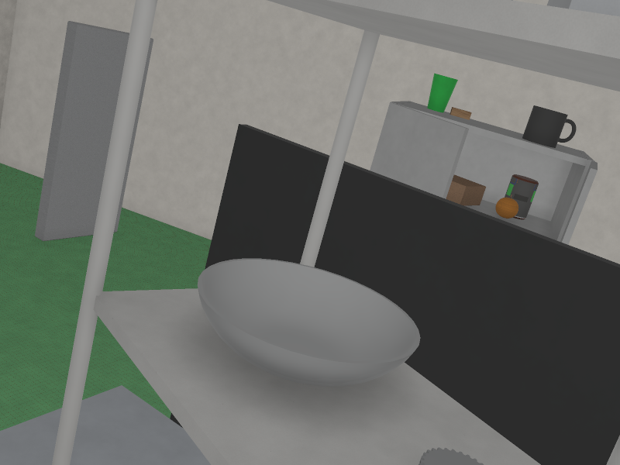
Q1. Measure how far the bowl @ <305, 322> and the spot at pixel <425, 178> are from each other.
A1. 1.06 m

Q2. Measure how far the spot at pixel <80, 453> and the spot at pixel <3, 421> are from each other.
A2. 1.20 m

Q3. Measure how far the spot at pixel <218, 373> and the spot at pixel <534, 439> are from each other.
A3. 0.47 m

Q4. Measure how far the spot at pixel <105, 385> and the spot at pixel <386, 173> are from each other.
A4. 1.14 m

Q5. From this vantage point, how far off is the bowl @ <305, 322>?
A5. 0.60 m

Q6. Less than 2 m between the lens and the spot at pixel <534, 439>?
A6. yes

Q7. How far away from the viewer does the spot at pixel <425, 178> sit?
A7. 1.60 m

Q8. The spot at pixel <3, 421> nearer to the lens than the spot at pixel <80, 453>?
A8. no

